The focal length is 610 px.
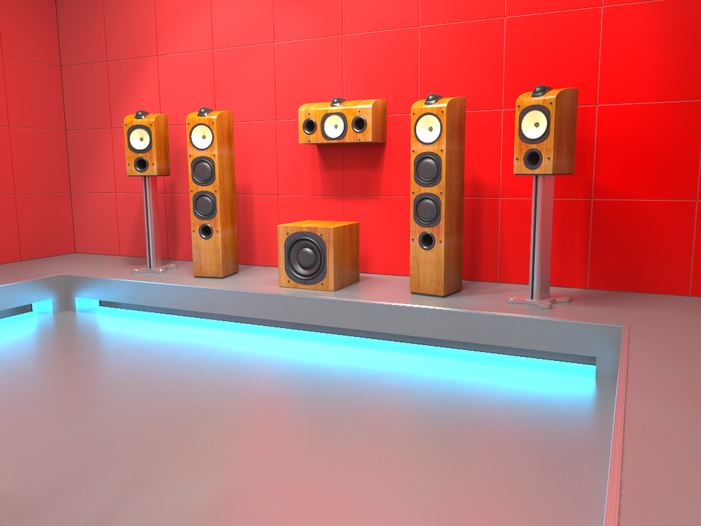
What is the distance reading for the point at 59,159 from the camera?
16.0ft

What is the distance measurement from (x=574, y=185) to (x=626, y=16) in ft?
2.91

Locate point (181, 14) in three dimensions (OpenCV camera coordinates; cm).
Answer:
(-120, -175, 428)

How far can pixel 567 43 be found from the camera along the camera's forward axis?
10.7 ft

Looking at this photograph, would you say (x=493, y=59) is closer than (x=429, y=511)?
No

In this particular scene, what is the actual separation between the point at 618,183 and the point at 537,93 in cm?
78

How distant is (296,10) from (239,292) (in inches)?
73.6

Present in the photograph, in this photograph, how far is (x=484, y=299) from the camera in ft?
10.3

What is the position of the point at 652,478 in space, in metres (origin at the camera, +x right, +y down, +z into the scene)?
(0.66, 0.47, 1.33)

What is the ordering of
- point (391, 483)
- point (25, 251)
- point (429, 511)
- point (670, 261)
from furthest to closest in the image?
point (25, 251)
point (670, 261)
point (391, 483)
point (429, 511)

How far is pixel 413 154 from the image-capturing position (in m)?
3.17

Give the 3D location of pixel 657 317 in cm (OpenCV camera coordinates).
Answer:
(139, 25, 274)

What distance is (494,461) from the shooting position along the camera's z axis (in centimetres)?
193

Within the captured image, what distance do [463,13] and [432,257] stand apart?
1.44 meters

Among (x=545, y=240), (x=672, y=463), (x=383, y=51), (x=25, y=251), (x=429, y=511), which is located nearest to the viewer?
(x=672, y=463)

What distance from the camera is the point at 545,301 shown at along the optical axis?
2.99 meters

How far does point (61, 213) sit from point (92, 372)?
8.43ft

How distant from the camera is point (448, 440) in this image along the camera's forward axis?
209 cm

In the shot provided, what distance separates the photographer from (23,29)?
4537 millimetres

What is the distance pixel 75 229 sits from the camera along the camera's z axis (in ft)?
16.5

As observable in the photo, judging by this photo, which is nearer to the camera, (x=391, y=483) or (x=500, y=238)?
(x=391, y=483)

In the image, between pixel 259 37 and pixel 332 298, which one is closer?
pixel 332 298

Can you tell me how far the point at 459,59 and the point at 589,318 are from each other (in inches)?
66.0
